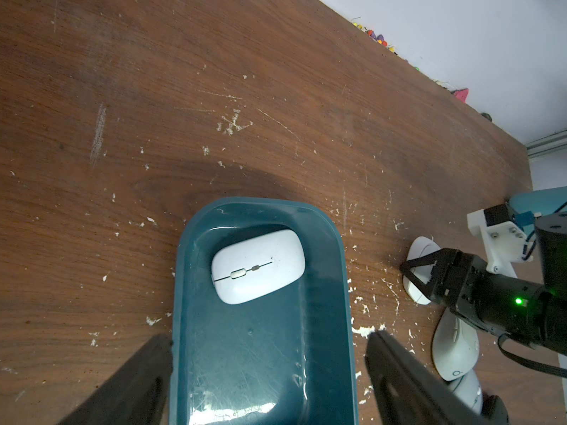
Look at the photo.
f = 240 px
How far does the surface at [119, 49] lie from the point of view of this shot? 23.9 centimetres
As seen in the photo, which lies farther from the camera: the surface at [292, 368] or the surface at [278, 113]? the surface at [278, 113]
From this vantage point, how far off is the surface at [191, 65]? 27.5 centimetres
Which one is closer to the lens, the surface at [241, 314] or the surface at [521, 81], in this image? the surface at [241, 314]
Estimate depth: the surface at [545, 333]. 24.0 centimetres
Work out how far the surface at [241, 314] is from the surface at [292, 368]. 8.3 centimetres
